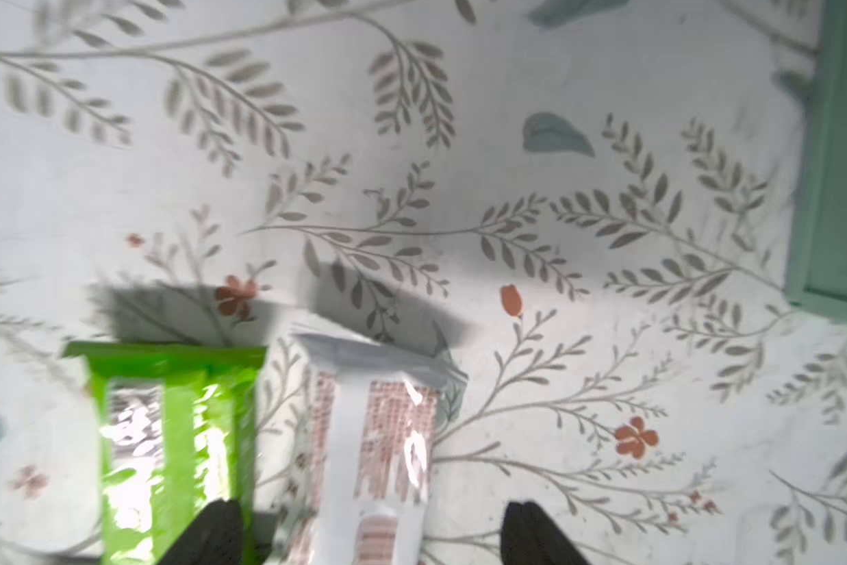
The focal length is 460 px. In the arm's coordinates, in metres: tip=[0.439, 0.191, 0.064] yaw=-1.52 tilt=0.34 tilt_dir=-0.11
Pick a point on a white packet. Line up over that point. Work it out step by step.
White packet: pixel (363, 450)
Going straight down, the gripper lands at: (372, 433)
Error right in the picture: about -0.002 m
Error up in the picture: about -0.005 m
Picture right, in the arm's axes = (cos(yaw), sin(yaw)) = (cos(-1.52), sin(-1.52)) = (0.051, -0.999)
Picture up, in the arm's axes = (-sin(yaw), cos(yaw)) = (0.999, 0.051)
Move = error right * picture right + error up * picture up = -0.002 * (0.051, -0.999) + (-0.005) * (0.999, 0.051) = (-0.005, 0.002) m
New position = tip + move = (0.439, 0.191) + (-0.005, 0.002) = (0.434, 0.193) m
Length of the move = sqrt((-0.005)^2 + 0.002^2) = 0.005 m
Already lined up (within 0.02 m)? 0.005 < 0.02, so yes
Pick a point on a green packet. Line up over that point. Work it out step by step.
Green packet: pixel (165, 450)
Going straight down, the gripper lands at: (372, 433)
Error right in the picture: about -0.059 m
Error up in the picture: about -0.005 m
Picture right, in the arm's axes = (cos(yaw), sin(yaw)) = (cos(-1.52), sin(-1.52)) = (0.051, -0.999)
Picture up, in the arm's axes = (-sin(yaw), cos(yaw)) = (0.999, 0.051)
Move = error right * picture right + error up * picture up = -0.059 * (0.051, -0.999) + (-0.005) * (0.999, 0.051) = (-0.008, 0.059) m
New position = tip + move = (0.439, 0.191) + (-0.008, 0.059) = (0.431, 0.250) m
Length of the move = sqrt((-0.008)^2 + 0.059^2) = 0.060 m
Already lined up (within 0.02 m)? 0.060 >= 0.02, so no
